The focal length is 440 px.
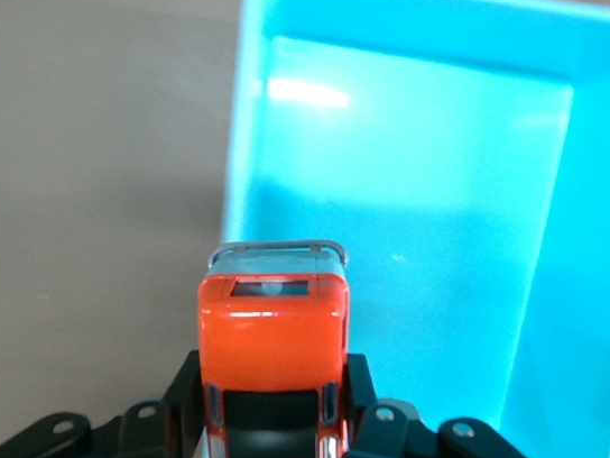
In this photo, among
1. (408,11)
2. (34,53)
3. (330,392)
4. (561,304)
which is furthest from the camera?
(561,304)

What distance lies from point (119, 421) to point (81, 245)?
22.8 cm

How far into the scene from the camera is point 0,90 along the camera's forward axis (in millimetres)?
290

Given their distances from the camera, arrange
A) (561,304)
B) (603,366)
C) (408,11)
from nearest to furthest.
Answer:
(408,11), (603,366), (561,304)

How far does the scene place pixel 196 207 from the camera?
31.3 centimetres

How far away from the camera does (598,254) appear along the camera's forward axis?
0.28m

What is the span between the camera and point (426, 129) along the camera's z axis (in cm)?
31.2

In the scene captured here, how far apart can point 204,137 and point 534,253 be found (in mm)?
265

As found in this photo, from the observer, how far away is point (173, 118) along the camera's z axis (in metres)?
0.30

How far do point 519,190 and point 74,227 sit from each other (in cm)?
32.9

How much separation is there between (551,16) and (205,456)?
287mm

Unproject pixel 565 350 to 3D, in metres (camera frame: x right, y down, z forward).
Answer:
(0.182, 0.085, 0.300)

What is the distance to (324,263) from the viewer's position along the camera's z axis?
0.501ft

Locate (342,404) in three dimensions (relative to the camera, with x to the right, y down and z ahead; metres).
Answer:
(0.012, 0.055, 0.137)

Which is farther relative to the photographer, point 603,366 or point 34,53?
point 34,53

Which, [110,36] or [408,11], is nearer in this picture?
[408,11]

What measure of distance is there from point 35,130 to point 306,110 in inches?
7.39

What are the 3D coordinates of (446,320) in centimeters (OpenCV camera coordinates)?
(11.2, 7.2, 34.2)

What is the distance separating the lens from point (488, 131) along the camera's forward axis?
31.5 cm

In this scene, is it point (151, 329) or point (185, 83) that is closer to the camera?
point (185, 83)

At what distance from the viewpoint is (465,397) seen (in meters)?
0.35

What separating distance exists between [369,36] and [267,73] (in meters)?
0.07

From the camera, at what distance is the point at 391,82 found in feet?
1.00
